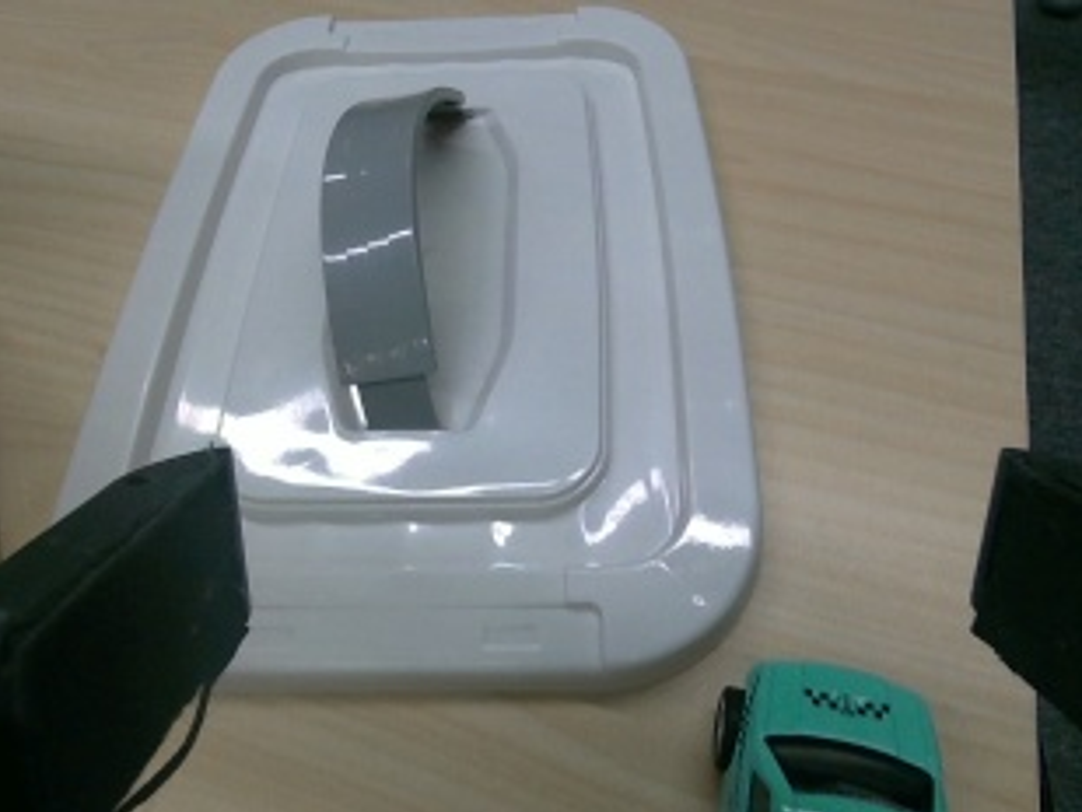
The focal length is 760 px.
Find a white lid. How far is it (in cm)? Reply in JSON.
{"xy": [509, 551], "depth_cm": 17.5}
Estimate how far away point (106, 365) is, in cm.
20.3
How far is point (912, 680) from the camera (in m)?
0.164
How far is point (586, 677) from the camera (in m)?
0.160
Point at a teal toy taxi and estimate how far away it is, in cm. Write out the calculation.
Location: (824, 729)
Edge pixels: (716, 750), (936, 750)
Apparent size = 936 - 716 = 220 px
Real size ~ 3.9 cm
Distance from the camera = focal length * real size / apparent size = 760 * 3.9 / 220 = 13.5 cm
